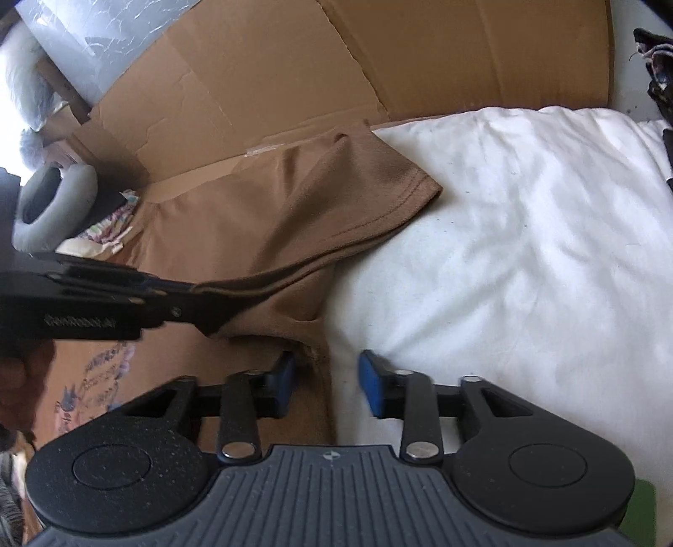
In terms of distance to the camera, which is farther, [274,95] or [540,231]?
[274,95]

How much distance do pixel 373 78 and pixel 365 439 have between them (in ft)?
0.920

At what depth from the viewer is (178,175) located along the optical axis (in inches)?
19.41

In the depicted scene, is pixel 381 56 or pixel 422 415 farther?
pixel 381 56

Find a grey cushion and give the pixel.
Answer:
(58, 202)

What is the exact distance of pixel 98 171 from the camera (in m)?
0.505

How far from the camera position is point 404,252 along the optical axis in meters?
0.169

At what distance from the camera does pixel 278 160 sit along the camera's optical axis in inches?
10.91

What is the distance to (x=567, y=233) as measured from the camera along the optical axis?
13.0 cm

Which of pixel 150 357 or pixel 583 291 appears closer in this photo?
pixel 583 291

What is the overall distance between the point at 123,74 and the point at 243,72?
0.225 meters

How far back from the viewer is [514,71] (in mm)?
179

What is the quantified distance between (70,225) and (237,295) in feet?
1.742

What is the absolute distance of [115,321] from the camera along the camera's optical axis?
0.363 feet

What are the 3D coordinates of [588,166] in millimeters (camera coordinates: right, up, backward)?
(152, 72, -135)

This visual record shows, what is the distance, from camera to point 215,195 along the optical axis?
290mm

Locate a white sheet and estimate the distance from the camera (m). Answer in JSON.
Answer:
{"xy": [525, 232], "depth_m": 0.141}

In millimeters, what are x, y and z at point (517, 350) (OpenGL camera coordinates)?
(78, -28, -118)

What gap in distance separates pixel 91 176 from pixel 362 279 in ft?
1.996
